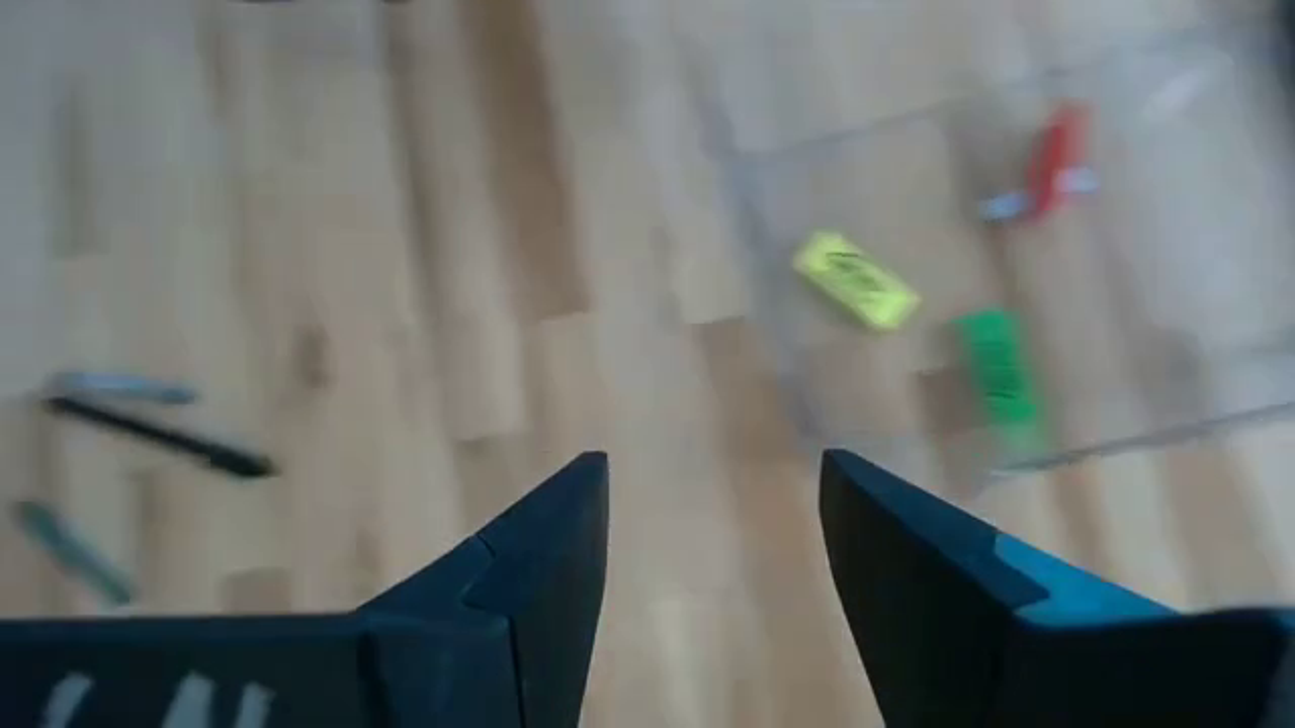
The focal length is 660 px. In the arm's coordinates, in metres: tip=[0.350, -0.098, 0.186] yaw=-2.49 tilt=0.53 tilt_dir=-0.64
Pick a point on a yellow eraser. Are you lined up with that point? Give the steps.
Yellow eraser: at (834, 263)
Spot straight below the gripper: (751, 466)
Gap right in the picture ≈ 0.039 m
Gap up in the picture ≈ 0.089 m
Picture right, in the arm's axes = (cos(yaw), sin(yaw)) = (cos(-2.49), sin(-2.49)) = (-0.795, -0.606)
Picture up, in the arm's axes = (-sin(yaw), cos(yaw)) = (0.606, -0.795)
Move = gap right × picture right + gap up × picture up = 0.039 × (-0.795, -0.606) + 0.089 × (0.606, -0.795) = (0.023, -0.094) m
Target = tip + move = (0.350, -0.098) + (0.023, -0.094) = (0.373, -0.192) m
Distance to move = √(0.023² + (-0.094)²) = 0.097 m
Lined up (within 0.02 m)? 0.097 ≥ 0.02, so no
